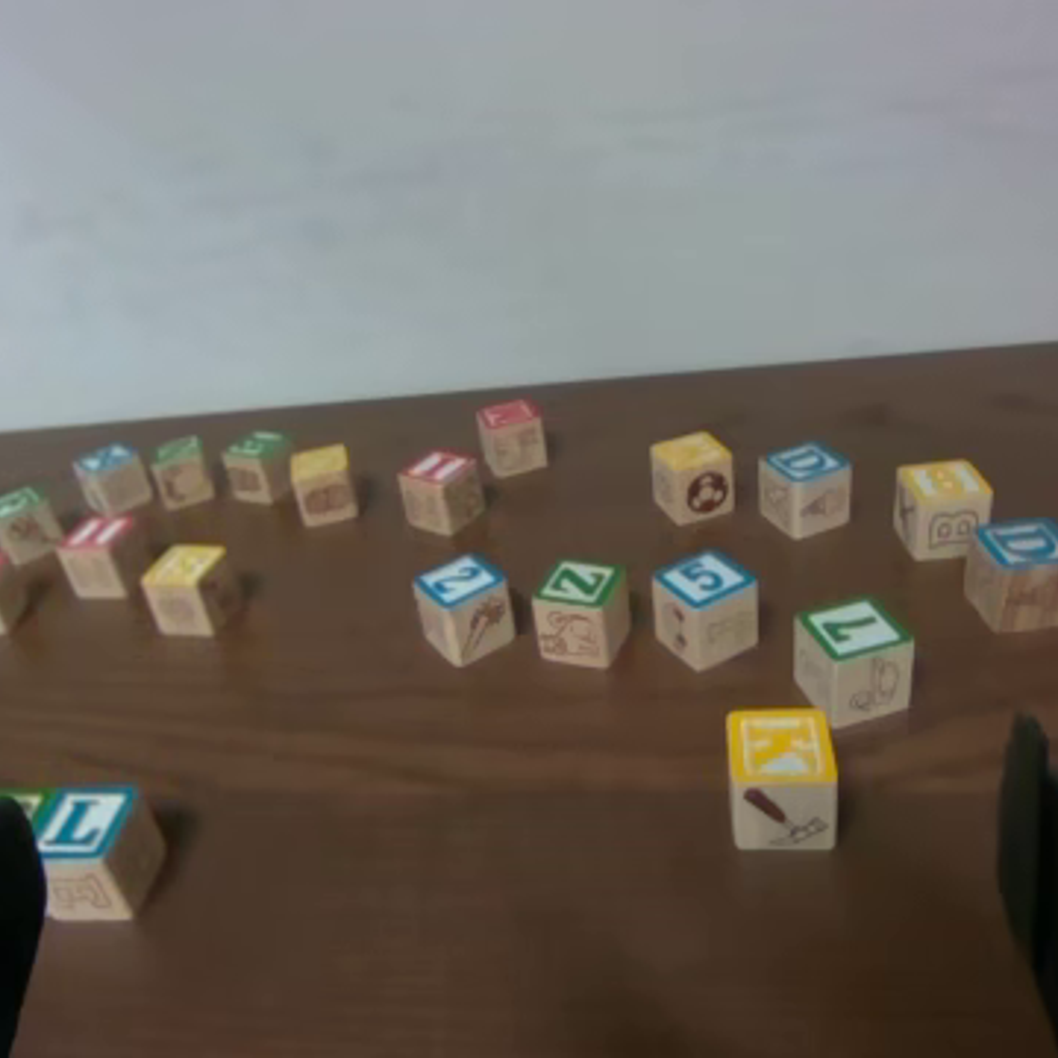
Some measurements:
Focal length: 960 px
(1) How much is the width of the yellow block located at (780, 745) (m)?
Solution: 0.029 m.
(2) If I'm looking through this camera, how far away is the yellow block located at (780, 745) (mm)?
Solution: 290 mm.
